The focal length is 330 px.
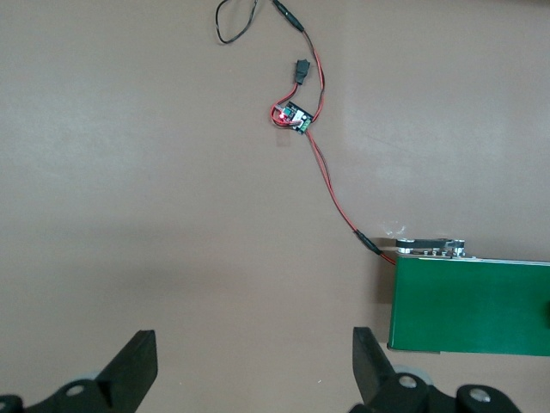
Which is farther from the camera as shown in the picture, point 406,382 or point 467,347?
point 467,347

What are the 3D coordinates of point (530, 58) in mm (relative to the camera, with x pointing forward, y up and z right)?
(558, 255, 427)

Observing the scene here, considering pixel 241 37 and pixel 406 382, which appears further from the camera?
pixel 241 37

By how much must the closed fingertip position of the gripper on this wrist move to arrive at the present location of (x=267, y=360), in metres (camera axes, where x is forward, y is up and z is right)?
(0.431, -0.208, -0.008)

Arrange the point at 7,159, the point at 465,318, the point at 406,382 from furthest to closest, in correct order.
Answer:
the point at 7,159
the point at 465,318
the point at 406,382

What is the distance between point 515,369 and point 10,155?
96.5 centimetres

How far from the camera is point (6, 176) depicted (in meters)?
0.557

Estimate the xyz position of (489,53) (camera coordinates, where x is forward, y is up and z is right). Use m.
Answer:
(0.556, 0.264, 0.357)

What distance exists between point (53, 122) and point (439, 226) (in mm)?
681

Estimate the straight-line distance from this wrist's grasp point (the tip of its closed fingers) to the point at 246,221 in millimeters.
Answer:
413

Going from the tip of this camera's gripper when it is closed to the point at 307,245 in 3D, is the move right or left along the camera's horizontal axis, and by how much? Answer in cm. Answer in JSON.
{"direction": "right", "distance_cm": 6.1}

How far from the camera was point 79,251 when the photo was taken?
572 mm

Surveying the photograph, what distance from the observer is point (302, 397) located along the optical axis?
603mm

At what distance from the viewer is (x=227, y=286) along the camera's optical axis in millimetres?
582

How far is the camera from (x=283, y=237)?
0.577 m

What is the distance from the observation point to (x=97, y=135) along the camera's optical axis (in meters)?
0.556

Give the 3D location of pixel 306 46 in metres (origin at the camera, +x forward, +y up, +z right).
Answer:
(0.550, 0.271, 0.048)

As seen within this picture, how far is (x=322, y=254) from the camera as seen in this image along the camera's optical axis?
1.904 ft

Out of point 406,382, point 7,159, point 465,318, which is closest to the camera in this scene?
point 406,382

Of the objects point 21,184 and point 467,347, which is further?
point 21,184

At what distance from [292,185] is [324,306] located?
0.726ft

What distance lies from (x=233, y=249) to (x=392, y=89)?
0.383m

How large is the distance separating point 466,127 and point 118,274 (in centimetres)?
65.1

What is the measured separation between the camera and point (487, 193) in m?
0.576

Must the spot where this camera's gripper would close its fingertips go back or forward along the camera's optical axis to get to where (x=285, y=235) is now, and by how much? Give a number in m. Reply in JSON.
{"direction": "forward", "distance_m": 0.412}

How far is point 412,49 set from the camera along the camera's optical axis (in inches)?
21.78

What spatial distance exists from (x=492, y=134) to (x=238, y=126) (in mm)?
436
